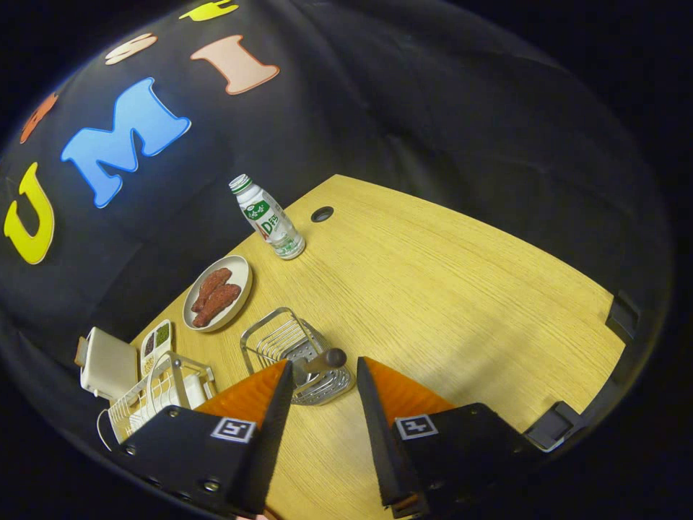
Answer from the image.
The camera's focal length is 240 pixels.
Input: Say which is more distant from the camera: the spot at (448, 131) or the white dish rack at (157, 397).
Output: spot at (448, 131)
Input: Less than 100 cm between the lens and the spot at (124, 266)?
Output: yes
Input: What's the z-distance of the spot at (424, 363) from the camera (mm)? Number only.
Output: 214
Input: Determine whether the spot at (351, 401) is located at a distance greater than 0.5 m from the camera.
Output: no
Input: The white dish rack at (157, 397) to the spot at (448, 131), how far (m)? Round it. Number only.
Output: 0.98
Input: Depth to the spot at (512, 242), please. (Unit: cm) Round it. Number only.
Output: 26
